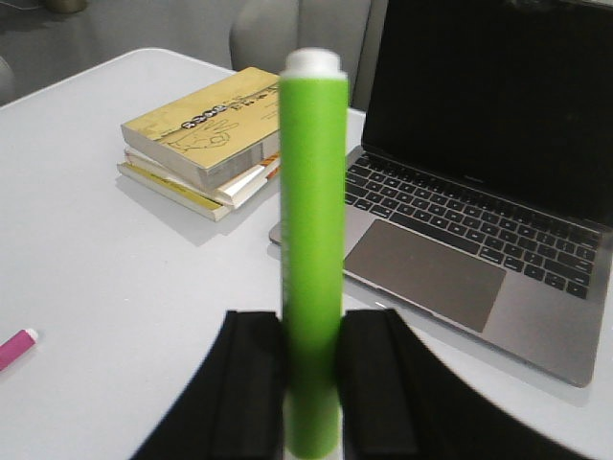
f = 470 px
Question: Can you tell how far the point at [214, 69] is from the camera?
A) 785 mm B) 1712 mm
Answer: A)

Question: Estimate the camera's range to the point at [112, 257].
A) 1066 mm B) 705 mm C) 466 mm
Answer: C)

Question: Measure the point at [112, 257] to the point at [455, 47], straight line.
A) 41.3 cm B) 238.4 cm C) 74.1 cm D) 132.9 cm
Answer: A)

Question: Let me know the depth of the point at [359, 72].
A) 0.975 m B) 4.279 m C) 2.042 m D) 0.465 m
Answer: A)

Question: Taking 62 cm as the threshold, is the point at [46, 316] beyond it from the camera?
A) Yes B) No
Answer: B)

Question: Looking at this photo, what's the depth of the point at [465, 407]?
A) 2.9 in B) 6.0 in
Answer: A)

